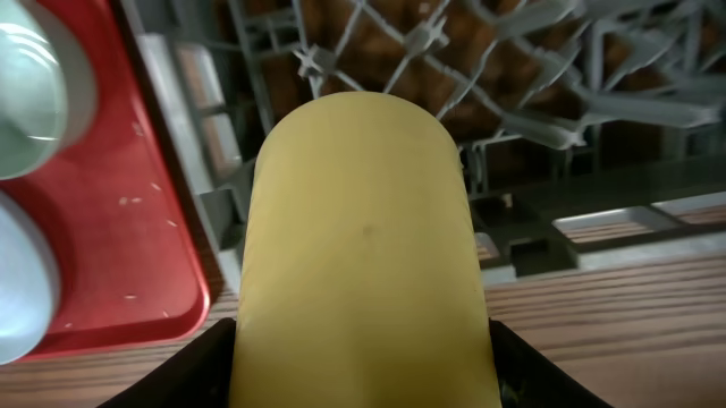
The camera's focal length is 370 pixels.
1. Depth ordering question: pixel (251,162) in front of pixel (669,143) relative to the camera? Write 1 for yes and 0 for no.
1
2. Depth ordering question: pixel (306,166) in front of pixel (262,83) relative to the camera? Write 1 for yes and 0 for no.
1
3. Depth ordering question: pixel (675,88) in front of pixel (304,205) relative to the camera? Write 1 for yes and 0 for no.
0
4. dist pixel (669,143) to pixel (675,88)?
3.6 centimetres
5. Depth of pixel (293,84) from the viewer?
23.7 centimetres
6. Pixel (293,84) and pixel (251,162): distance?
6.7 centimetres
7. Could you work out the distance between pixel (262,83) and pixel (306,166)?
16.6 centimetres
